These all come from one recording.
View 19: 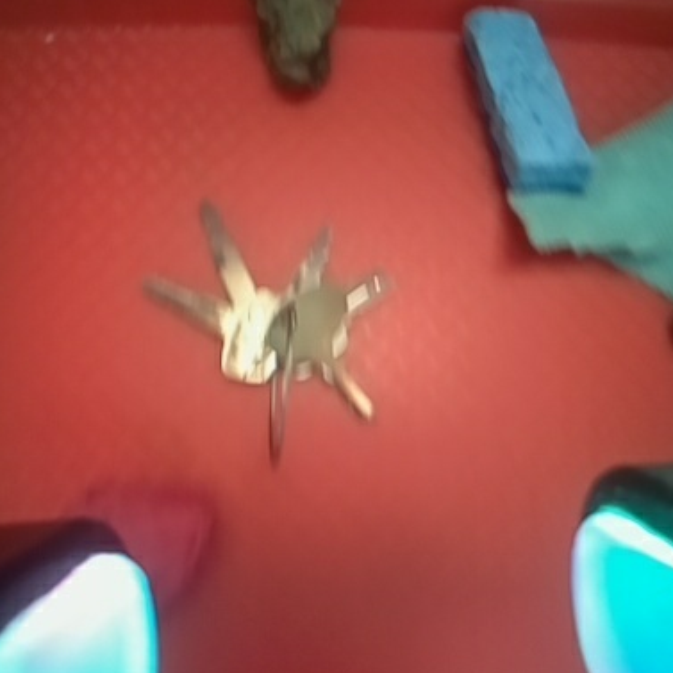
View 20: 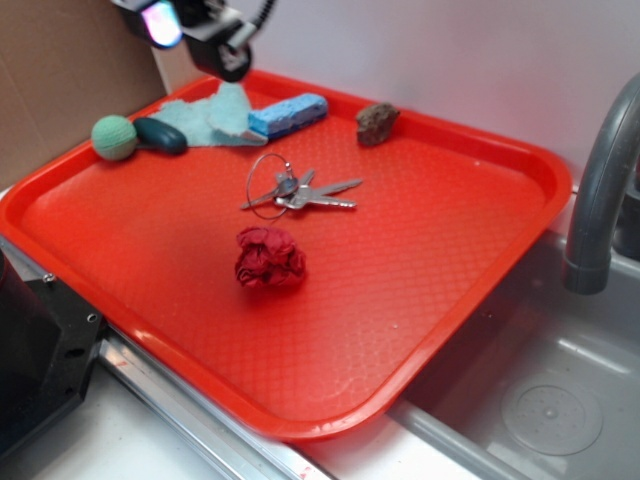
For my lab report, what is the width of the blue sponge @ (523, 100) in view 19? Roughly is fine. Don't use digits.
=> three centimetres
